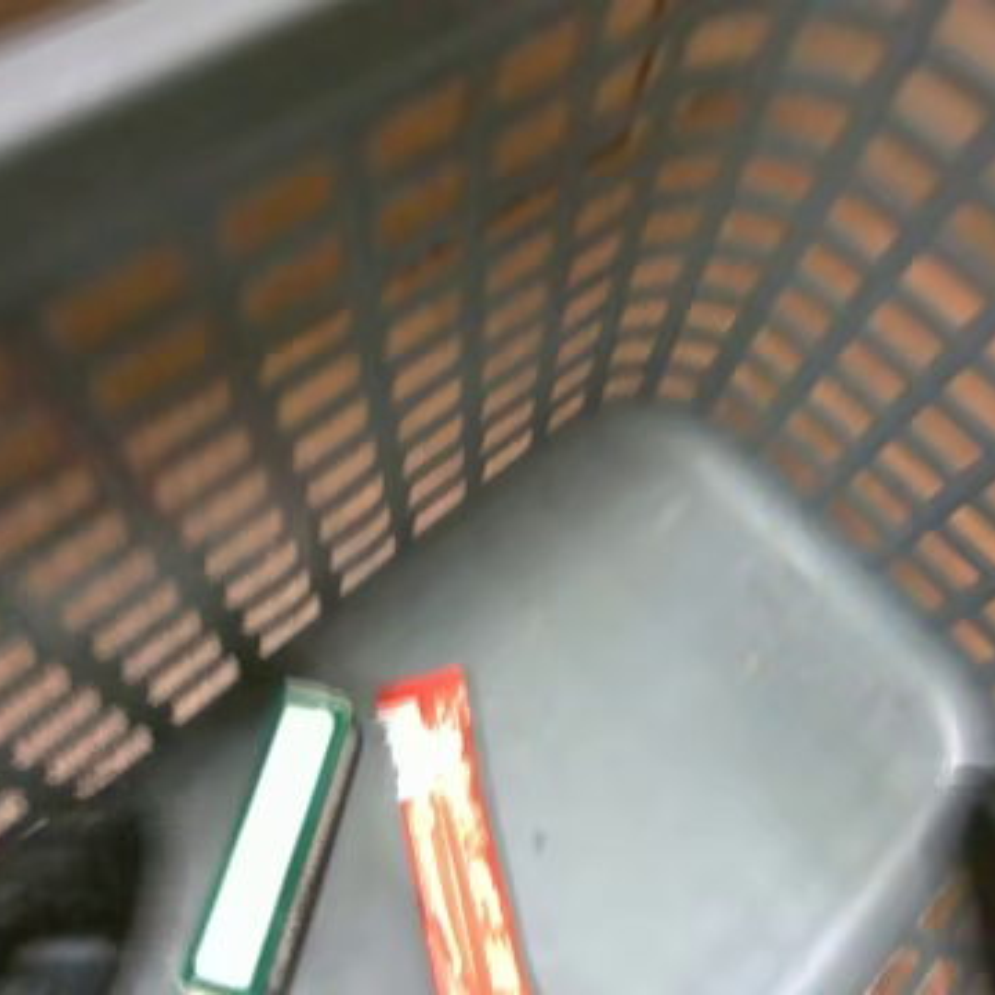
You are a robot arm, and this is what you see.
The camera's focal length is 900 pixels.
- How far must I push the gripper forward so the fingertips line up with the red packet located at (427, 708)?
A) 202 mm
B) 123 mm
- A)
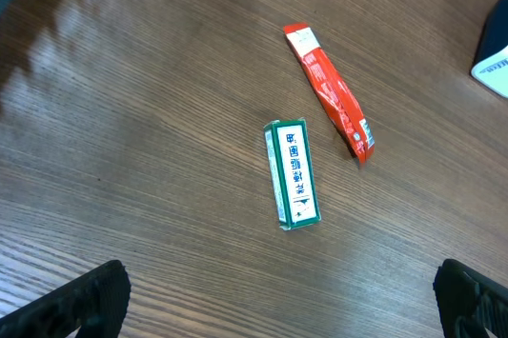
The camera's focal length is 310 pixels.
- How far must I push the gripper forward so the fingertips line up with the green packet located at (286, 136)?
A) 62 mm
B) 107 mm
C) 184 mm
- C)
